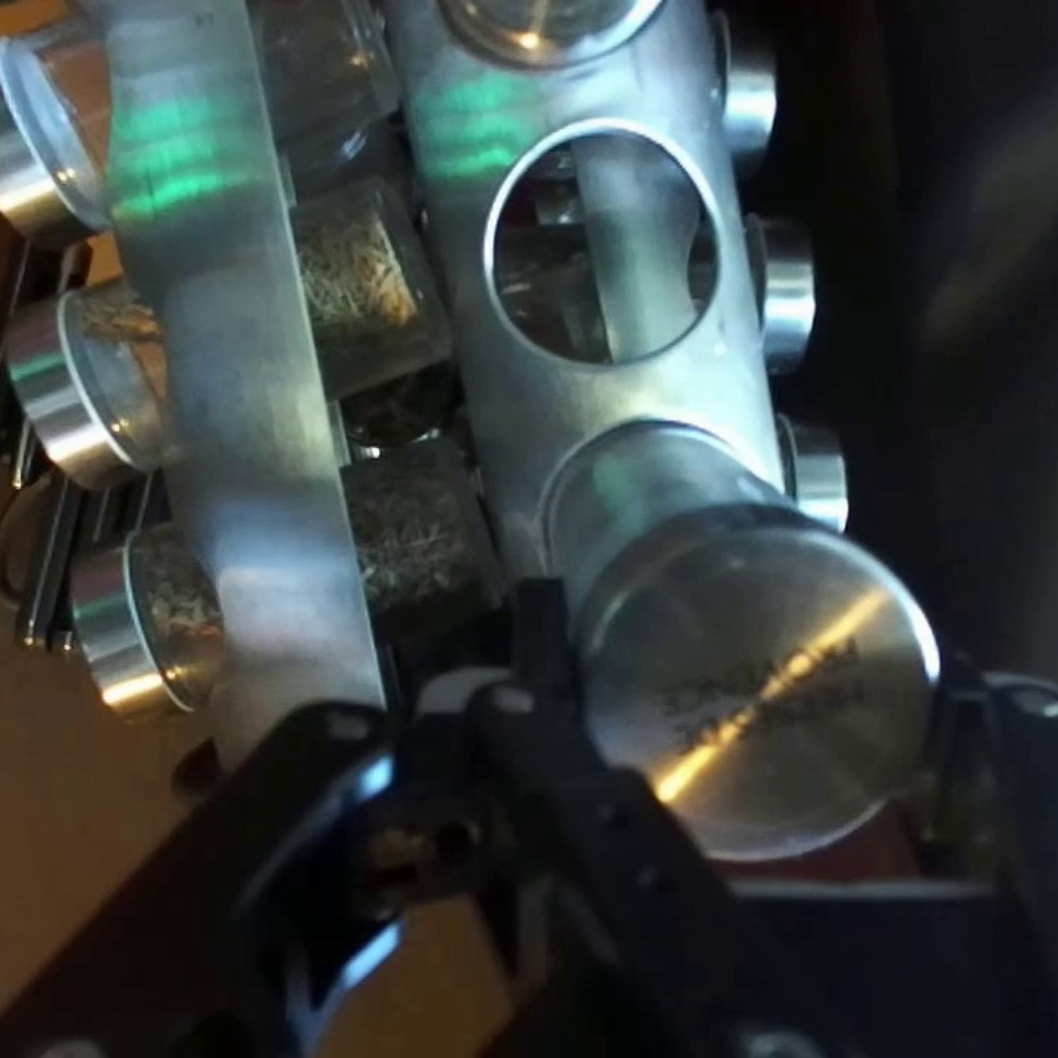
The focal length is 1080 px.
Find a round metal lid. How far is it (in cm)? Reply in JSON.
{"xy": [763, 663], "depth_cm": 13.7}
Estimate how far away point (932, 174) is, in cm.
28.4
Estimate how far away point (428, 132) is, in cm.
18.5
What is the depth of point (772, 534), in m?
0.137
